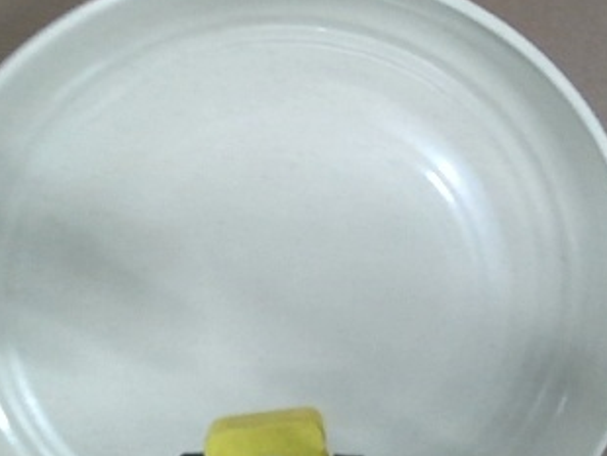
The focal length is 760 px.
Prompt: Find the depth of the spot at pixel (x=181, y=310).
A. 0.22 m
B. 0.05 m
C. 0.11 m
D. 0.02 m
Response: A.

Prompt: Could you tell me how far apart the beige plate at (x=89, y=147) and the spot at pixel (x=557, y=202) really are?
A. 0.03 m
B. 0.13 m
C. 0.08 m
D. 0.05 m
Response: B.

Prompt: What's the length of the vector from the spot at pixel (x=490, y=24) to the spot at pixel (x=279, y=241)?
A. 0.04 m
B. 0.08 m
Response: B.

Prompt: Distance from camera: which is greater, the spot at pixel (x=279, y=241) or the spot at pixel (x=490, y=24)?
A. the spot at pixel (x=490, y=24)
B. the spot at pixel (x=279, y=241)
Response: B.

